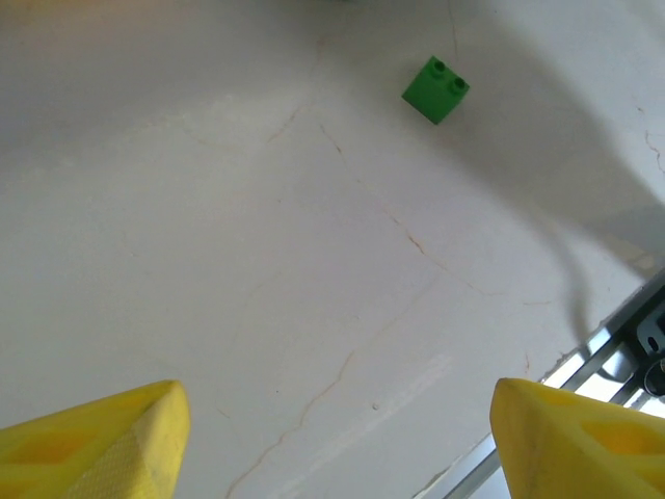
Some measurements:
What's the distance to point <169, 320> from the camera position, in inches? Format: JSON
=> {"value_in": 8.2}
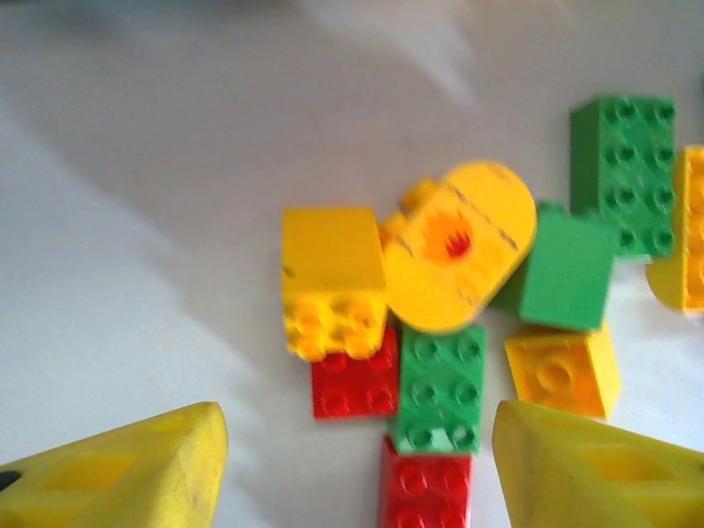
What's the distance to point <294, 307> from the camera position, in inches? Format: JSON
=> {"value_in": 5.2}
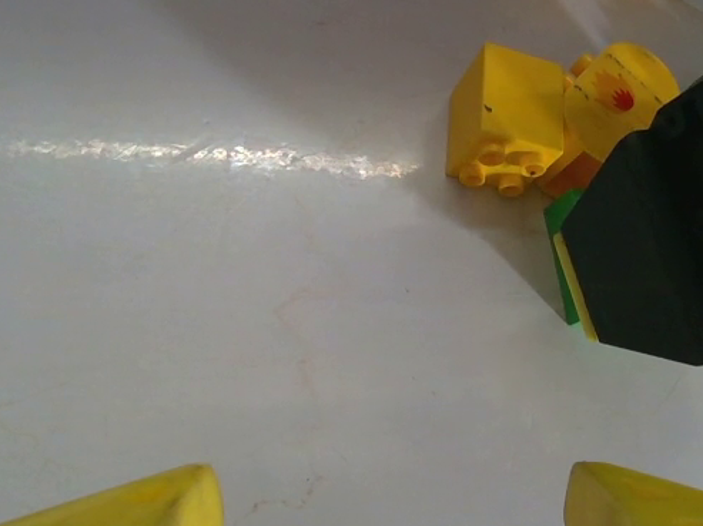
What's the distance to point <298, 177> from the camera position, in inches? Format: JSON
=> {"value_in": 7.8}
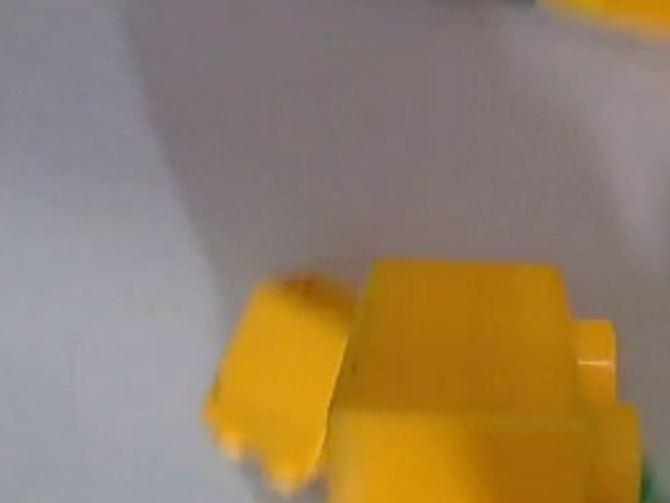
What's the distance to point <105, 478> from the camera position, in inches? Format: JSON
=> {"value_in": 12.1}
